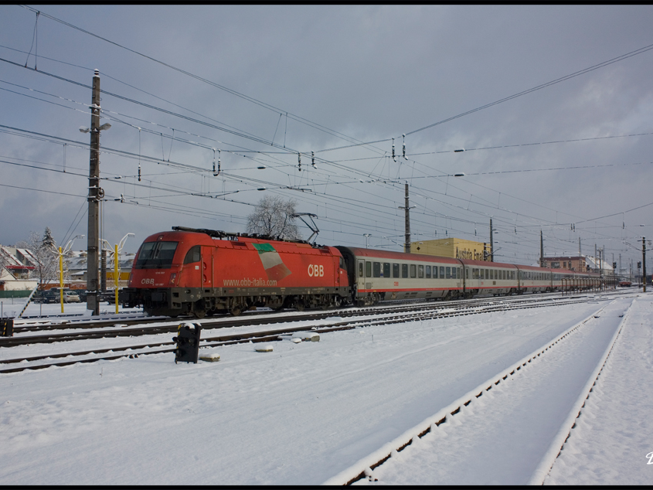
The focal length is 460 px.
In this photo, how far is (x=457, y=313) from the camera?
21.6 meters

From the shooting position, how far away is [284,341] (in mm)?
12454

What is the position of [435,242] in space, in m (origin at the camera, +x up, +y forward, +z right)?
(0.38, 66.84, 16.10)

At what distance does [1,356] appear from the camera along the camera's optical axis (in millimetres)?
10461

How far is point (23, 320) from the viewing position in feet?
60.3

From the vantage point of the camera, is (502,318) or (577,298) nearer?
(502,318)

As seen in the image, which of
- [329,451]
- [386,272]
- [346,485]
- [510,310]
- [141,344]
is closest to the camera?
[346,485]

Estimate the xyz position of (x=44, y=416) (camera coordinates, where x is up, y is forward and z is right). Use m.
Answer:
(-2.19, 6.02, -3.60)

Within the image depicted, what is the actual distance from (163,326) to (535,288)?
45.1 metres

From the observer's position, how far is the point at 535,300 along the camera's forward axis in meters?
33.6

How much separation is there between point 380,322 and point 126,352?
927 cm

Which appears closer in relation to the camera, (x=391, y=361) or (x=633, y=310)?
(x=391, y=361)

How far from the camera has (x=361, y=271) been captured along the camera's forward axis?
26747 millimetres

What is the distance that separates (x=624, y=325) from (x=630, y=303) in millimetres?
19685

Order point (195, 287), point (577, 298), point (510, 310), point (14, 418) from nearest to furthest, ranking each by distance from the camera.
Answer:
point (14, 418) < point (195, 287) < point (510, 310) < point (577, 298)

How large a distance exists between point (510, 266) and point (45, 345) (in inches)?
1621

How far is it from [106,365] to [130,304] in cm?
900

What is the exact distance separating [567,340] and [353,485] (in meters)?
11.4

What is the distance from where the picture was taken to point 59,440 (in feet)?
17.4

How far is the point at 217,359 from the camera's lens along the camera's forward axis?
9.78m

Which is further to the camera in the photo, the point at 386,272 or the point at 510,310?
the point at 386,272

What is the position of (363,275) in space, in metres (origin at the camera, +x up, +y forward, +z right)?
(-1.80, 26.85, 2.20)

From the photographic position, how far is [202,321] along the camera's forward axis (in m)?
17.3
